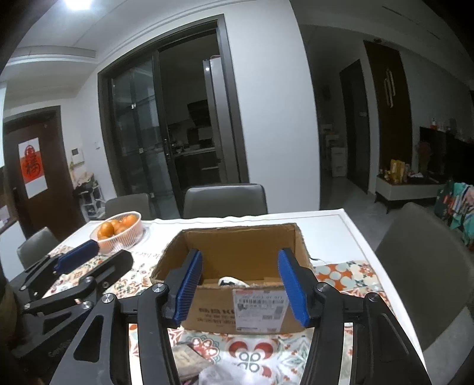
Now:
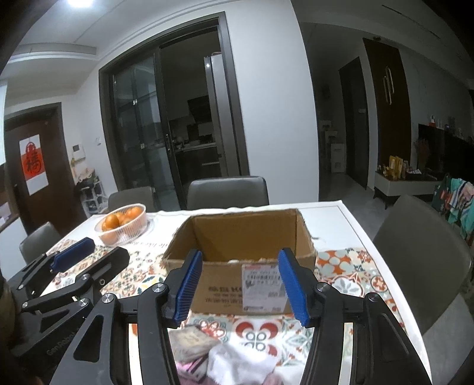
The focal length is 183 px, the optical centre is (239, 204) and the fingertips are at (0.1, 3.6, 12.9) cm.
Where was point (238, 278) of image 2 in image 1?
[230, 302]
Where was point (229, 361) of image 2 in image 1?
[220, 383]
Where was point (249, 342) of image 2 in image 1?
[242, 362]
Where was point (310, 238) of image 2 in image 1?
[308, 257]
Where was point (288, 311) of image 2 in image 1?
[285, 330]
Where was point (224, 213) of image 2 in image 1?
[218, 227]
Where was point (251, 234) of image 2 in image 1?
[246, 249]
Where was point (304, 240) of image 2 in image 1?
[303, 257]
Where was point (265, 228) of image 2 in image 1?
[261, 243]
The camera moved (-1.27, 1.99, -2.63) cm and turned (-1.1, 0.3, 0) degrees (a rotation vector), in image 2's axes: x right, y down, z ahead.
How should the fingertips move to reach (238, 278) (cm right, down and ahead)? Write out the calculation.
Match in image 1: (230, 302)
Lens distortion: too large to triangulate
Depth: about 25.0 cm
Right of the camera: about -0.1 cm
Down from the camera: about 10.8 cm
Offset = (right, down, depth) - fingertips = (-0.1, 10.8, 25.0) - (0.1, 3.6, 12.9) = (-0.2, 7.2, 12.1) cm
Between the fingers? no
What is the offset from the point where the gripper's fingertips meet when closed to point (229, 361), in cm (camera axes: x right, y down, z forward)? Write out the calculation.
Match in image 1: (220, 383)
Lens distortion: too large to triangulate
Depth: about 18.2 cm
Right of the camera: about -1.4 cm
Down from the camera: about 21.7 cm
Offset = (right, down, depth) - fingertips = (-1.4, 21.7, 18.2) - (0.1, 3.6, 12.9) = (-1.5, 18.1, 5.3) cm
Between the fingers? no
